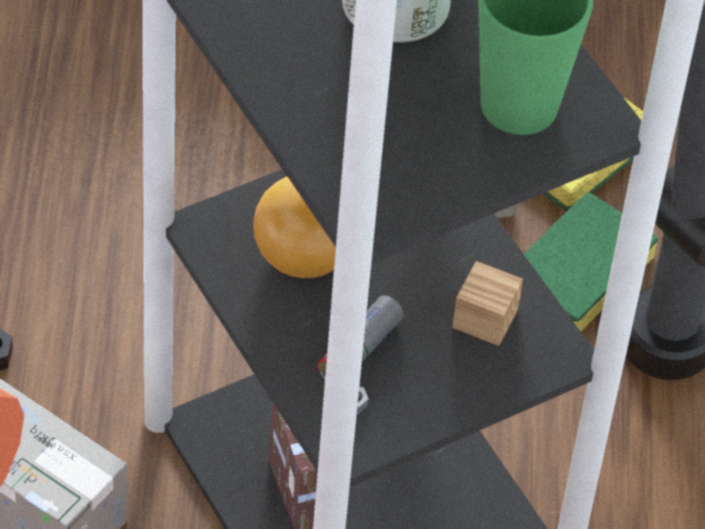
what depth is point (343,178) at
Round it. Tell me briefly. 1.6 m, roughly.
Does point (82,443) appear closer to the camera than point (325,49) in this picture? no
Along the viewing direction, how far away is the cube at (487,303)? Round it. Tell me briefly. Looks like 1.9 m.
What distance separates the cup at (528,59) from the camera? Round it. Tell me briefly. 1.7 m.
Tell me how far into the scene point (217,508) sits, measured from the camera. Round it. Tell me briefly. 2.1 m.
